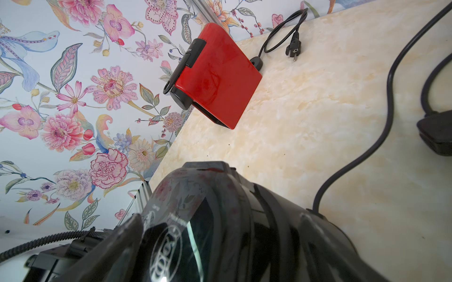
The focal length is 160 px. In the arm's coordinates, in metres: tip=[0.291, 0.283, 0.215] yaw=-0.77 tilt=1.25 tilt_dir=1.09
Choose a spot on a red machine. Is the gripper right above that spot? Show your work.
Red machine: at (215, 77)
Going straight down, the gripper lands at: (221, 225)
Error right in the picture ≈ -0.094 m
Error up in the picture ≈ 0.341 m
Picture right, in the arm's axes = (cos(yaw), sin(yaw)) = (cos(-0.77), sin(-0.77)) = (0.718, -0.696)
Picture up, in the arm's axes = (-sin(yaw), cos(yaw)) = (0.696, 0.718)
Move = error right · picture right + error up · picture up = -0.094 · (0.718, -0.696) + 0.341 · (0.696, 0.718) = (0.170, 0.310) m
Goal = tip + move = (0.291, 0.283) + (0.170, 0.310) = (0.461, 0.593) m
Length of the move = √(0.170² + 0.310²) = 0.354 m
Lined up (within 0.02 m)? 0.354 ≥ 0.02, so no
